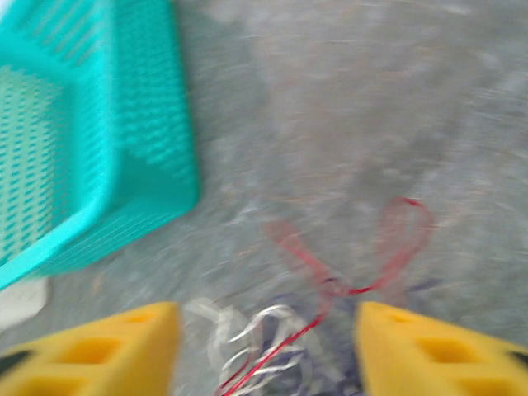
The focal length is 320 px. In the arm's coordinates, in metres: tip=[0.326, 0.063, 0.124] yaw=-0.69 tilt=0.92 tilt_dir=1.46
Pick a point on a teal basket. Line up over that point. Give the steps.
Teal basket: pixel (118, 124)
Spot straight below the gripper: (383, 300)
Error right in the image ~ -0.115 m
Error up in the image ~ 0.101 m
Image right, in the arm's axes = (cos(yaw), sin(yaw)) = (cos(-0.69), sin(-0.69)) = (0.771, -0.637)
Image up, in the arm's axes = (-sin(yaw), cos(yaw)) = (0.637, 0.771)
Move = error right * image right + error up * image up = -0.115 * (0.771, -0.637) + 0.101 * (0.637, 0.771) = (-0.024, 0.151) m
Target = tip + move = (0.326, 0.063) + (-0.024, 0.151) = (0.302, 0.214) m
Distance to move = sqrt((-0.024)**2 + 0.151**2) = 0.153 m
Lined up before moving (within 0.02 m)? 0.153 >= 0.02, so no
